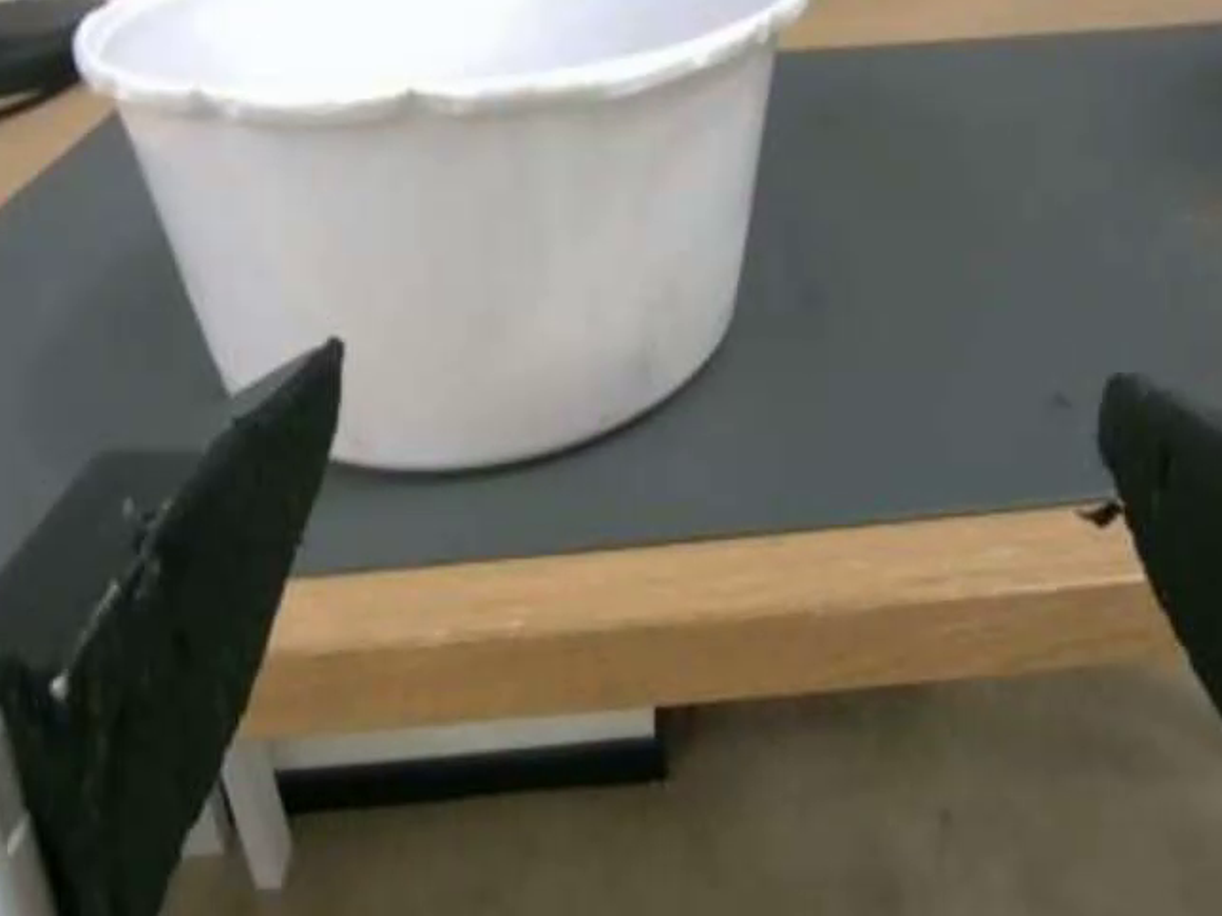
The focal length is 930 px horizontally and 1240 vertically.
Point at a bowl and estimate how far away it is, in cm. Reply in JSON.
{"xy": [455, 177], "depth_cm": 22.5}
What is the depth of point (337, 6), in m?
0.38
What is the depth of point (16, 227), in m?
0.42
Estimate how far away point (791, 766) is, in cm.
118.0
